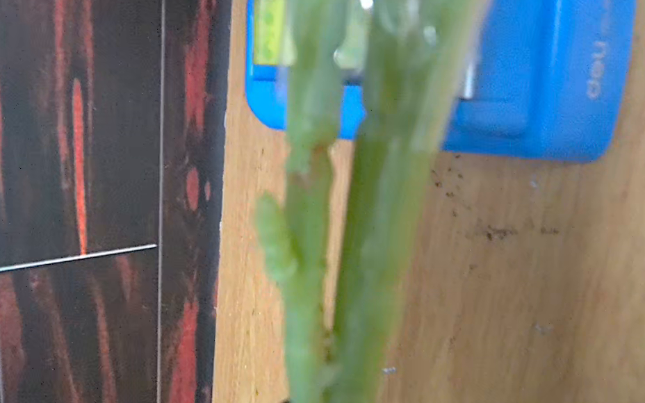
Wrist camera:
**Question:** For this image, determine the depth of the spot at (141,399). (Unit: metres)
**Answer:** Somewhere near 0.392 m.

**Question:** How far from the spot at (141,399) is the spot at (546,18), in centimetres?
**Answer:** Somewhere around 40.2 cm.

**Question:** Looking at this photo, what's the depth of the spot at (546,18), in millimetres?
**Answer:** The spot at (546,18) sits about 91 mm away.

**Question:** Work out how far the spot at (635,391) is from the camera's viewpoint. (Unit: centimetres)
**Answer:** Around 11.1 cm.

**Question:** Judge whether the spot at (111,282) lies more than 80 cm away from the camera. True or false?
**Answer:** false

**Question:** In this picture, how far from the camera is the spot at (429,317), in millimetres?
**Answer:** Depth: 165 mm.

